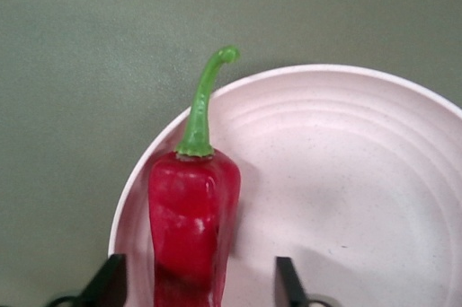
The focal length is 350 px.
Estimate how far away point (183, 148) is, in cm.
15.6
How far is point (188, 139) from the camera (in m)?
0.158
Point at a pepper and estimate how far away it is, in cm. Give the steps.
Location: (194, 182)
Edge pixels: (148, 205), (236, 205)
Size in pixels = 236 − 148 = 88 px
Actual size ≈ 4.1 cm
Distance from the camera = focal length × actual size ÷ size in pixels = 350 × 4.1 ÷ 88 = 16.3 cm
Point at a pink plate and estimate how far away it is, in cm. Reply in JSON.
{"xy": [374, 184], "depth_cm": 17.3}
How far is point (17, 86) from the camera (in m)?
0.198
